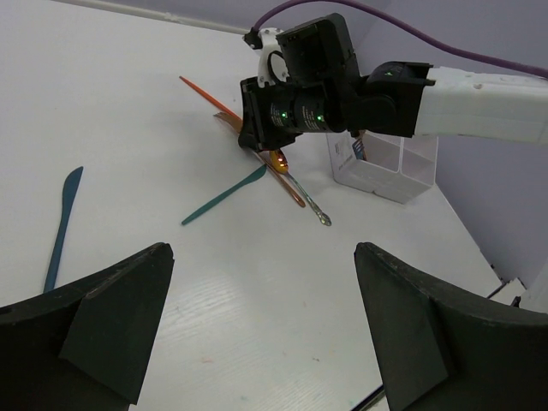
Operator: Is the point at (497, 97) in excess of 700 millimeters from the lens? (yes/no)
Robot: no
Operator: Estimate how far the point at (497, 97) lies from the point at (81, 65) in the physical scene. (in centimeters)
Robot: about 52.2 centimeters
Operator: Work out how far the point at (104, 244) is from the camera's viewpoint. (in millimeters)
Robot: about 367 millimeters
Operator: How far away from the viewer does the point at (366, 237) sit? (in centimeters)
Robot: about 58.1 centimeters
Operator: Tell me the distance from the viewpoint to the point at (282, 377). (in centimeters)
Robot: about 38.8 centimeters
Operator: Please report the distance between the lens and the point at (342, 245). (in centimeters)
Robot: about 54.4 centimeters
